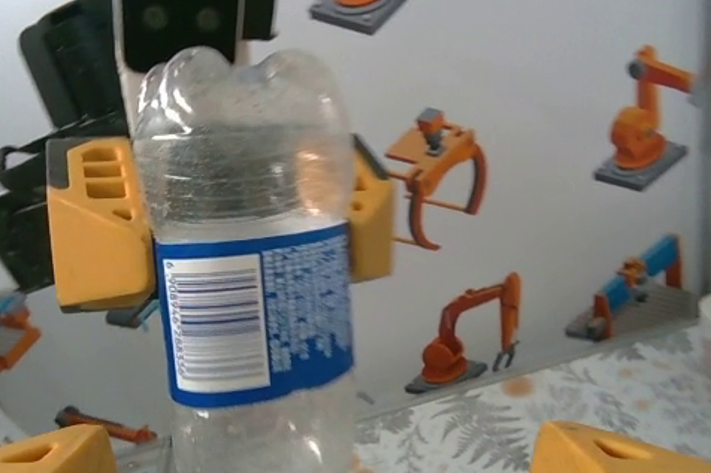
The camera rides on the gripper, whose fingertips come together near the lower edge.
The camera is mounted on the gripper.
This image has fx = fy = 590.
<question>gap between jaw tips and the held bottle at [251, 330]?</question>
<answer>Roughly 57 mm.</answer>
